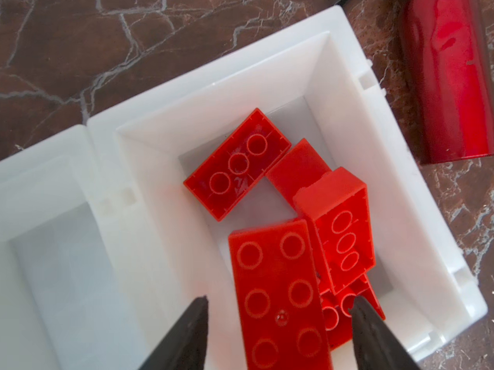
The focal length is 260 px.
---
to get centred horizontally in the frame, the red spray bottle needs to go left.
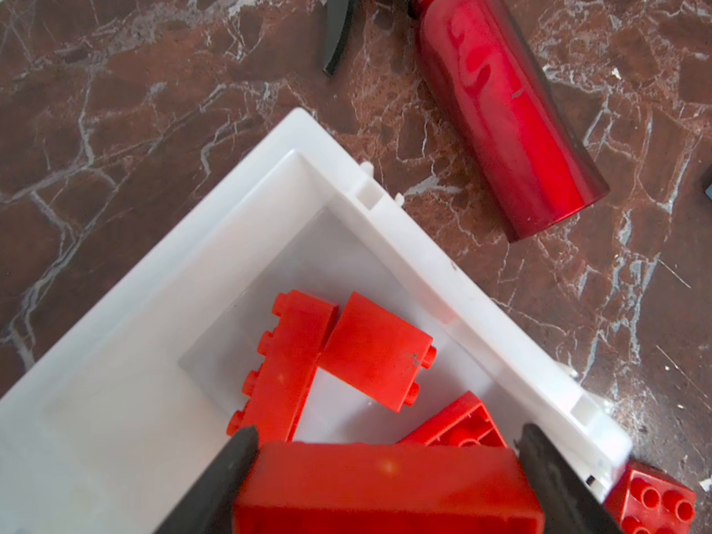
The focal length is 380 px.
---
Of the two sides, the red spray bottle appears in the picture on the right.
